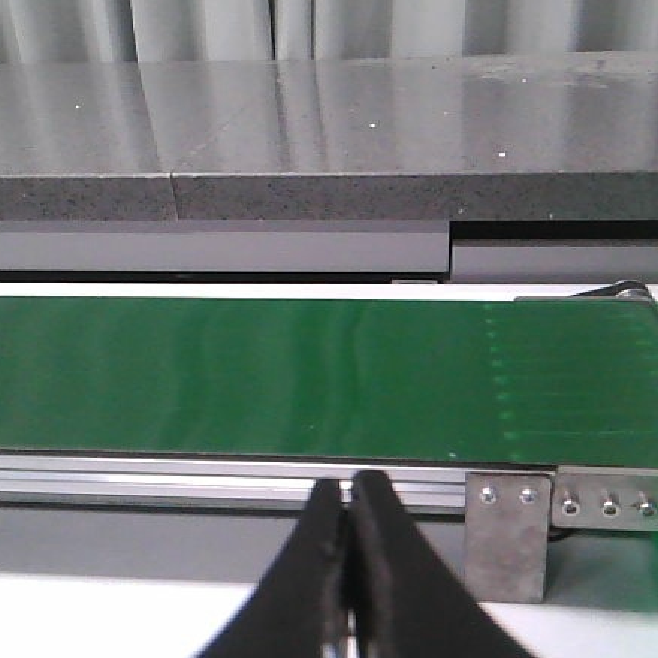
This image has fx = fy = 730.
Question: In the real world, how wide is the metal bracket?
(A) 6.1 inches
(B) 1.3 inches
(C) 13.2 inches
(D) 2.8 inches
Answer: B

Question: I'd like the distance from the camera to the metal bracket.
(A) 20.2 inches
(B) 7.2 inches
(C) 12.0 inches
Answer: C

